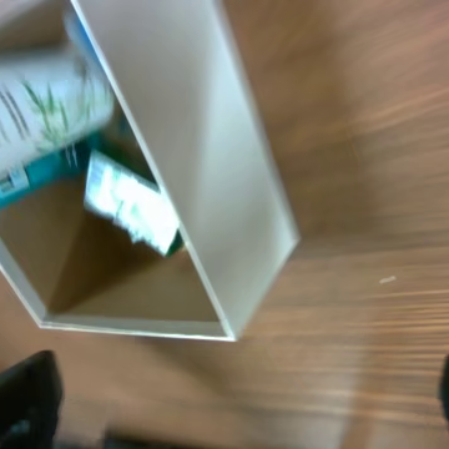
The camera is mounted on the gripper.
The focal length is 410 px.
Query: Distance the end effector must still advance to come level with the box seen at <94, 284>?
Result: 227 mm
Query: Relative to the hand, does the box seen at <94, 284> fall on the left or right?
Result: left
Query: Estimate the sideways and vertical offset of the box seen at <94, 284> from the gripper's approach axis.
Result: left by 148 mm, then down by 126 mm
